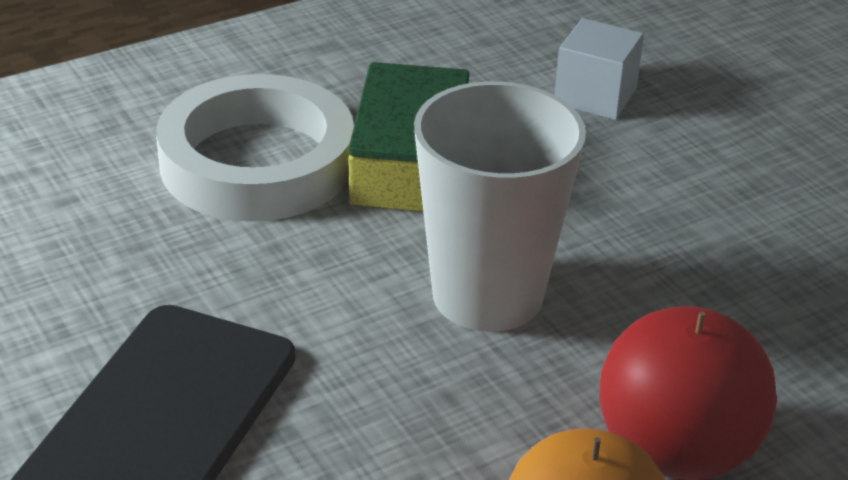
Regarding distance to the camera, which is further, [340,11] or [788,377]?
[340,11]

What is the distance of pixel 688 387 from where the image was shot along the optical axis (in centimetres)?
59.9

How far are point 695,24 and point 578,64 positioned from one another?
13.6 centimetres

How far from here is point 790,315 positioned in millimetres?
729

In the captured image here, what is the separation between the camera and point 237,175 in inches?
30.17

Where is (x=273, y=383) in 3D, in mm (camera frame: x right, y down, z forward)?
(-68, 64, 672)

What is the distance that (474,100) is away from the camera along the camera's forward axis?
704 millimetres

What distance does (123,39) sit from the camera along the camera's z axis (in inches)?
93.78

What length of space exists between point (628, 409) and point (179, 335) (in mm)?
214

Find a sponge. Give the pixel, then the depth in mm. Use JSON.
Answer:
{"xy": [392, 133], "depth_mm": 775}

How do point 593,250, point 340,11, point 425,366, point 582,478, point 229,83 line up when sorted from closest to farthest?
point 582,478, point 425,366, point 593,250, point 229,83, point 340,11

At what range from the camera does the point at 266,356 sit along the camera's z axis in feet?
2.24

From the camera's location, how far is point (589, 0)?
3.182ft

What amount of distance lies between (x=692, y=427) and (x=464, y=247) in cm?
13.9

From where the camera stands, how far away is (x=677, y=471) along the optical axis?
61.5cm

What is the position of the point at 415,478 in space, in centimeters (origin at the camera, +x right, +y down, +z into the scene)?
(-0.4, 10.2, 63.8)

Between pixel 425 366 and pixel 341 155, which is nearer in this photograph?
pixel 425 366

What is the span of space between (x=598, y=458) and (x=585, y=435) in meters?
0.01
